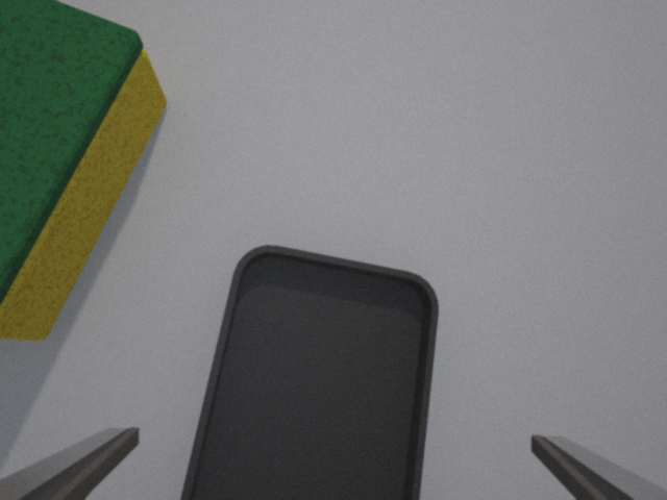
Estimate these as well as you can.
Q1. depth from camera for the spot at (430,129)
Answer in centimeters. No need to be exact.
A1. approx. 19 cm

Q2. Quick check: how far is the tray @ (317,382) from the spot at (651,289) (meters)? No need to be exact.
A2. approx. 0.15 m

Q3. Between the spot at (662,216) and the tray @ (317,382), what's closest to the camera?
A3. the tray @ (317,382)

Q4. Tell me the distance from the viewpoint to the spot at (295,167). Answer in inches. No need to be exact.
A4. approx. 7 in

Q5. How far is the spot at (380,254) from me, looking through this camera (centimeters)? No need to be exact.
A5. approx. 17 cm

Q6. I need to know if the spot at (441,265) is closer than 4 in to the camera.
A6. no

